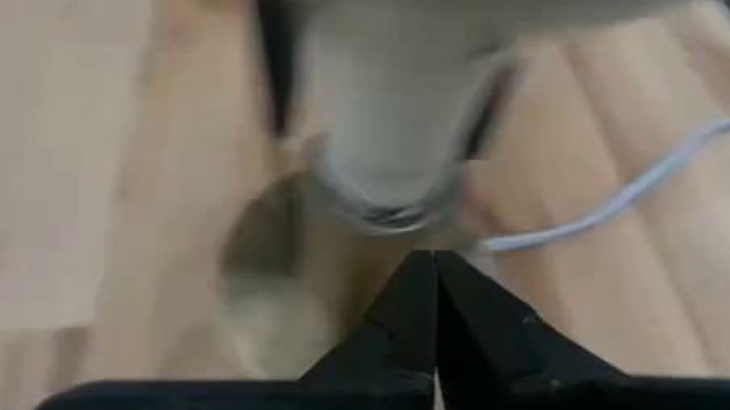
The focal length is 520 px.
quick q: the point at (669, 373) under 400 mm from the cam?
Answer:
yes
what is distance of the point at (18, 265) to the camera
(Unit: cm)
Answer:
It's 18.9 cm away.
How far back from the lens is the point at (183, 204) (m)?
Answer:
Depth: 0.209 m.
